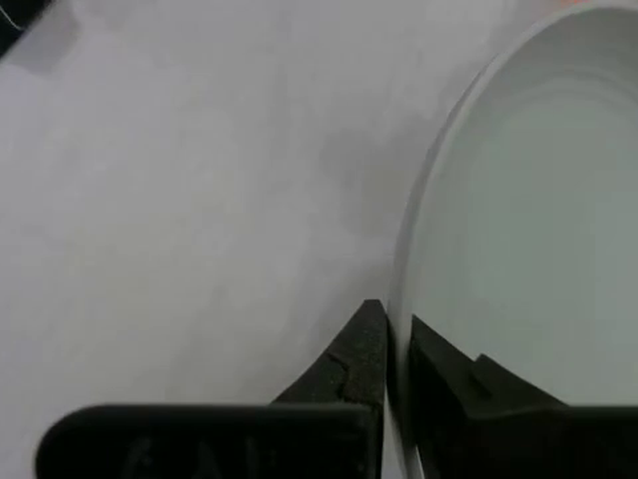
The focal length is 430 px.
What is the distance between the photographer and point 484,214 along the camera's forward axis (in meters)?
0.13

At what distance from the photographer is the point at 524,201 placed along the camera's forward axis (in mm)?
136

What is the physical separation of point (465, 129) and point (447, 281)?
4.4 cm

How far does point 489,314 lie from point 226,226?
0.14 metres

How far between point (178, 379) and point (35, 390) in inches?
2.36

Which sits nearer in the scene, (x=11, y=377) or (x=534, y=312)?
(x=534, y=312)

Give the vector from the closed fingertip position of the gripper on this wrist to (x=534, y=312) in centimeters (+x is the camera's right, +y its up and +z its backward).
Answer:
(5.5, -0.5, -3.0)

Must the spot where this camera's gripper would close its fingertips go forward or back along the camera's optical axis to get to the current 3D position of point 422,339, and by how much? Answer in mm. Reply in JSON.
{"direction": "back", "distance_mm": 27}

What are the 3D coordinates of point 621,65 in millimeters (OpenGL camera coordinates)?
(105, 60, -143)

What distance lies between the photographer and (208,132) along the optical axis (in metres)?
0.24

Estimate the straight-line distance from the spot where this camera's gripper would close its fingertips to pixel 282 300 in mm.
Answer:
114

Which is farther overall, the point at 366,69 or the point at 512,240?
the point at 366,69

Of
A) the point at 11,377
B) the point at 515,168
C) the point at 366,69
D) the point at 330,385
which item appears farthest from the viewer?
the point at 366,69

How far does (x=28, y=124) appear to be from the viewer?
236 mm

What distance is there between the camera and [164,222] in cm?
22.4

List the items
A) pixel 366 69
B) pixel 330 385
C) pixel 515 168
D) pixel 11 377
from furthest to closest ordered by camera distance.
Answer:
pixel 366 69 → pixel 11 377 → pixel 515 168 → pixel 330 385

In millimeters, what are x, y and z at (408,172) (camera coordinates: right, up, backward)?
(52, 39, -249)

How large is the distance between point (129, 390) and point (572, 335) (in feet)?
0.60

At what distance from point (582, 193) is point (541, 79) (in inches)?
1.71

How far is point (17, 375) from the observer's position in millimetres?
194

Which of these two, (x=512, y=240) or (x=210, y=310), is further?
(x=210, y=310)

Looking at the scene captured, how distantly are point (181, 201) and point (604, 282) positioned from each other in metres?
0.20

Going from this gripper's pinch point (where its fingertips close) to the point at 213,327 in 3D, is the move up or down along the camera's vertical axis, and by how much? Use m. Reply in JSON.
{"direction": "down", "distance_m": 0.023}

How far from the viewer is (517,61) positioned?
0.407 ft

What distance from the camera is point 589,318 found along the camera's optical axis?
0.15 meters

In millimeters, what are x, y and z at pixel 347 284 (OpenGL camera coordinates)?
(15, -23, -222)

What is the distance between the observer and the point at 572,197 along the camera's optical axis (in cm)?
14.4
